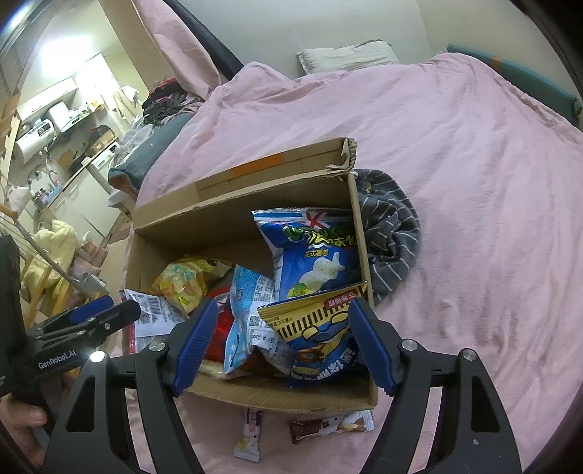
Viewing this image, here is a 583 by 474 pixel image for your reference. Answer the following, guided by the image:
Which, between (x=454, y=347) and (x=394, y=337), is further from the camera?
(x=454, y=347)

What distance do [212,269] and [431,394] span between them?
0.29 metres

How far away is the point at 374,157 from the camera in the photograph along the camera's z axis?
1.264ft

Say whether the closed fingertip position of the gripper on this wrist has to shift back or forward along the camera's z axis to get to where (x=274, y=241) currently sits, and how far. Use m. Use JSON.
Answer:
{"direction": "forward", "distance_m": 0.061}

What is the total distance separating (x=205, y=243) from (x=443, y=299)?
314 mm

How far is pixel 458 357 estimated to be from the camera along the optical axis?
2.38 inches

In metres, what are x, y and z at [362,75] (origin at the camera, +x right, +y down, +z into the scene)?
(0.312, -0.653, 0.658)

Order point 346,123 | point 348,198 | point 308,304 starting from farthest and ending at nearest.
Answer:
1. point 346,123
2. point 348,198
3. point 308,304

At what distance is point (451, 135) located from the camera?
0.33 metres

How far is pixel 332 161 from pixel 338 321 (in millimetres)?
265

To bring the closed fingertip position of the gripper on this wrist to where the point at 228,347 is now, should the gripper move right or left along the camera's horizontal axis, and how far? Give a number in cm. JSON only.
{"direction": "left", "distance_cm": 5.6}

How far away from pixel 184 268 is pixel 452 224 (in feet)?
1.16

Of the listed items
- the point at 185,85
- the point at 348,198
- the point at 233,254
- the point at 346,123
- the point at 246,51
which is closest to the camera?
the point at 348,198

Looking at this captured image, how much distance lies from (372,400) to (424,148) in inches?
16.91

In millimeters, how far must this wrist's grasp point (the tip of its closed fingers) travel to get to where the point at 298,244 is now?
65

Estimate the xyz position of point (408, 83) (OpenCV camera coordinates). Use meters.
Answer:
(0.459, -0.581, 0.567)

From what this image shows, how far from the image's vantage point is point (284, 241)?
186 mm

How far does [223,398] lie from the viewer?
0.15 meters

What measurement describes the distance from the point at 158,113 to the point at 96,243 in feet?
6.29

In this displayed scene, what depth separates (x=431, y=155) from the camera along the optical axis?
0.33 metres

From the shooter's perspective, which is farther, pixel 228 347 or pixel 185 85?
pixel 185 85

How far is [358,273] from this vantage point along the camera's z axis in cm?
17.8

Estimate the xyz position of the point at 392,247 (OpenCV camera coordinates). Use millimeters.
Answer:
(126, 5, 237)

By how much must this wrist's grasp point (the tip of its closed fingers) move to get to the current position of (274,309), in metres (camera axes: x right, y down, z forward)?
(-0.007, 0.008, 0.018)

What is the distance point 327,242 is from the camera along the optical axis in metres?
0.18

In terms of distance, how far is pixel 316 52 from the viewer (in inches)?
39.70
